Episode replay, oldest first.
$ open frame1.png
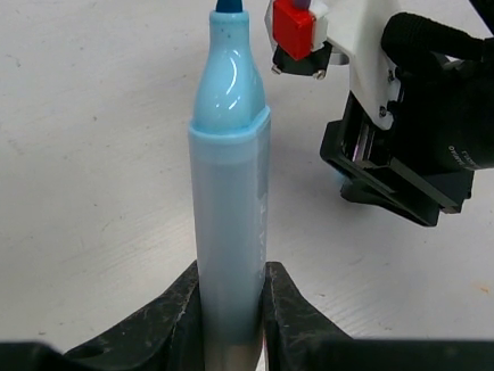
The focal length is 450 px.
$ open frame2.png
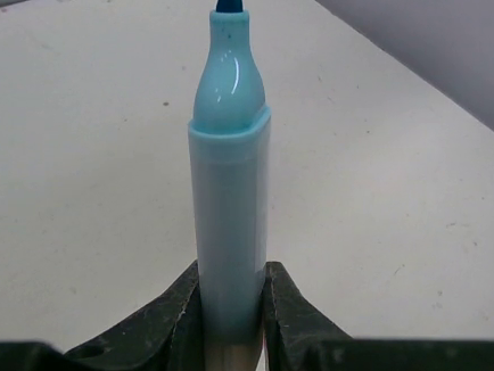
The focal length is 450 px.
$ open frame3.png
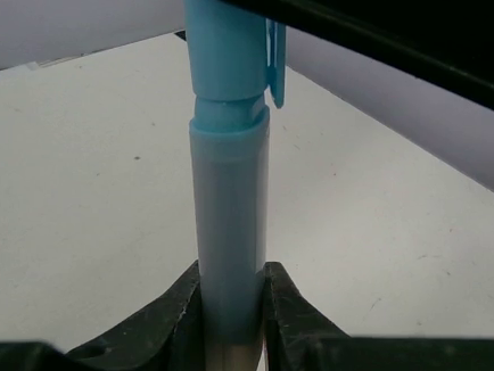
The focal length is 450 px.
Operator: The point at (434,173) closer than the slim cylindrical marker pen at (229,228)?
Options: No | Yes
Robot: No
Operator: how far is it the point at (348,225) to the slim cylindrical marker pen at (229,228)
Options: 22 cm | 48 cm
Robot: 48 cm
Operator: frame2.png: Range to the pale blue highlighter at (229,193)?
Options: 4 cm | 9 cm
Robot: 9 cm
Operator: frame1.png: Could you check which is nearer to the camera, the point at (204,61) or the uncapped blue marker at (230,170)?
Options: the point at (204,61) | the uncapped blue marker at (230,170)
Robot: the uncapped blue marker at (230,170)
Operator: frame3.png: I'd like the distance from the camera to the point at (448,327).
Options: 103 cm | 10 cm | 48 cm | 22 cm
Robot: 48 cm
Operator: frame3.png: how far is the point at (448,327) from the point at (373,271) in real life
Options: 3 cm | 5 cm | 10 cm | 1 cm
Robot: 10 cm
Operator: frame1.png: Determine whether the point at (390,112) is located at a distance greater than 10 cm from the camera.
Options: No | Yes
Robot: Yes
